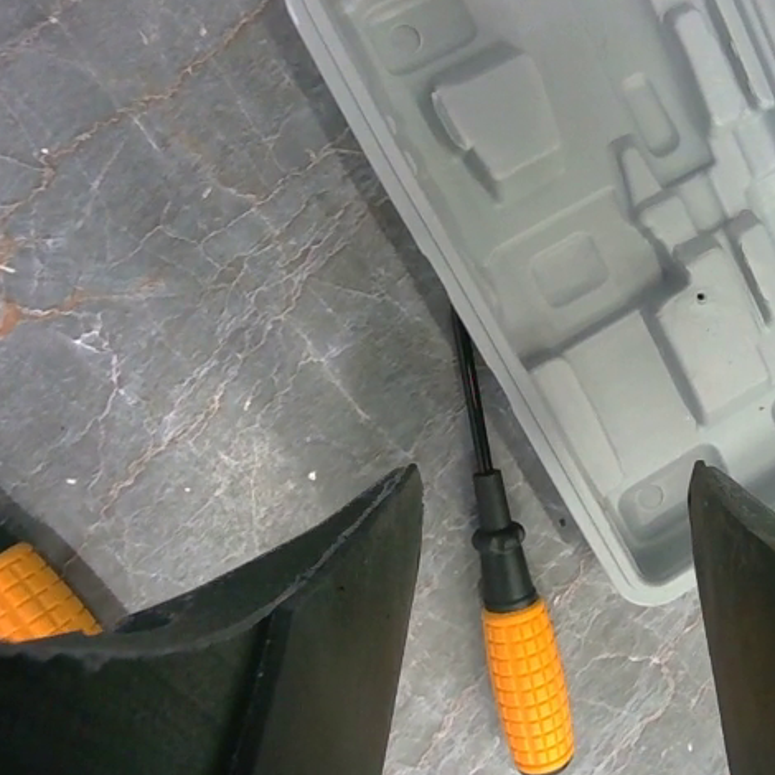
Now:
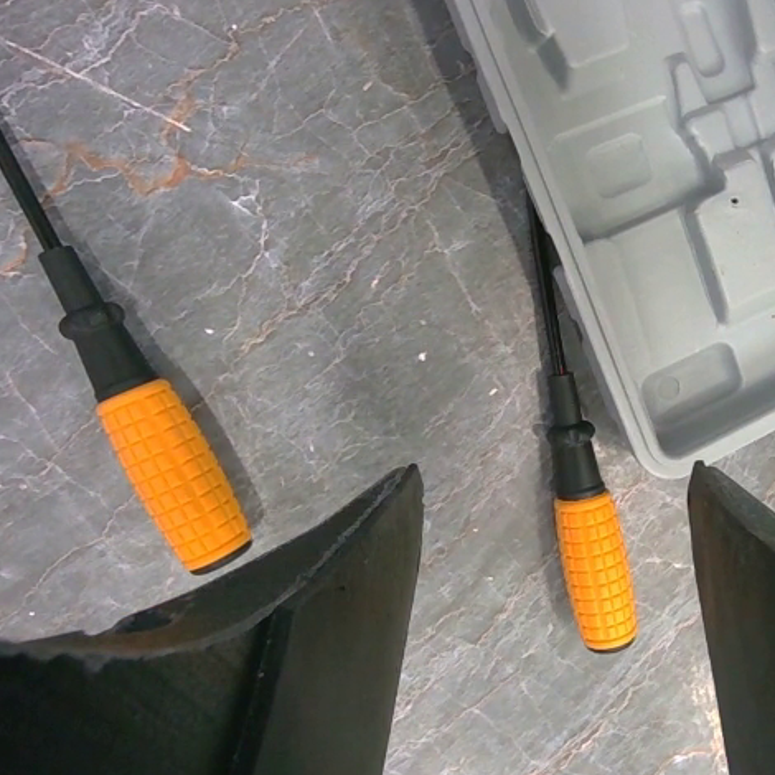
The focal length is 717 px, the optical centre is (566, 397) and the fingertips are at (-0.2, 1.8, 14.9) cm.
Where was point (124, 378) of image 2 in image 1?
out of view
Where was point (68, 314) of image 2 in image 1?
out of view
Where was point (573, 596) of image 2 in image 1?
[503, 716]
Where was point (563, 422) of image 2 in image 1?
[489, 528]
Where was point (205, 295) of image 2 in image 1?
[60, 444]
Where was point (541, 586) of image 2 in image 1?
[479, 700]
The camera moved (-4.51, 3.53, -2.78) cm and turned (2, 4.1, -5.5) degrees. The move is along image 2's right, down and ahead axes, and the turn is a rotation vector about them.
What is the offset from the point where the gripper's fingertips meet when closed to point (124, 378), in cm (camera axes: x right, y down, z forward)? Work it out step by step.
In image 1: out of view, so can't triangulate
Depth by eye ≈ 19.2 cm
Right of the camera ≈ -12.0 cm
Down from the camera ≈ -0.5 cm
From the fingertips = (right, down, depth) − fingertips = (-12.0, -0.5, 19.2) − (-0.2, 1.8, 14.9) = (-11.8, -2.3, 4.3) cm
Would closing now pinch that exact spot? no
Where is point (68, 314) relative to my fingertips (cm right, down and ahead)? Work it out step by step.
In image 1: out of view, so can't triangulate
Depth by eye ≈ 18.8 cm
Right of the camera = (x − centre x) × depth / focal length = (68 − 566) × 18.8 / 717 = -13.1 cm
Down from the camera = (y − centre y) × depth / focal length = (314 − 397) × 18.8 / 717 = -2.2 cm
From the fingertips = (right, down, depth) − fingertips = (-13.1, -2.2, 18.8) − (-0.2, 1.8, 14.9) = (-12.9, -4.0, 3.9) cm
Would closing now pinch that exact spot? no
